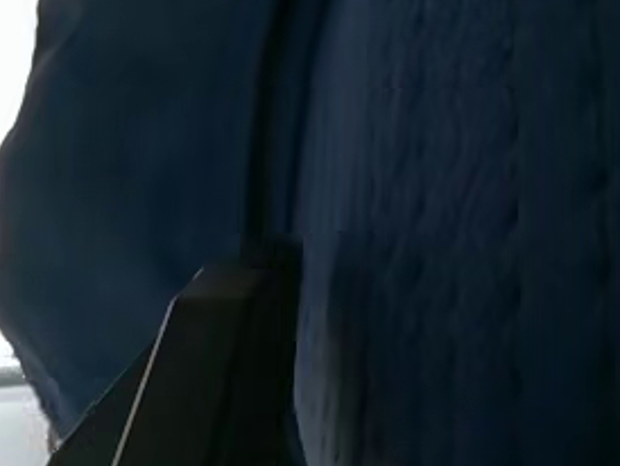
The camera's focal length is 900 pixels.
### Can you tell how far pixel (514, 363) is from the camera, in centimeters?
6 cm.

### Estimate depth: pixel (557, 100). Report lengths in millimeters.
60 mm.

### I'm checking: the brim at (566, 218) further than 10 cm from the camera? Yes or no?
No.

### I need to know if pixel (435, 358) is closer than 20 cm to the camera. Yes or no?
Yes.

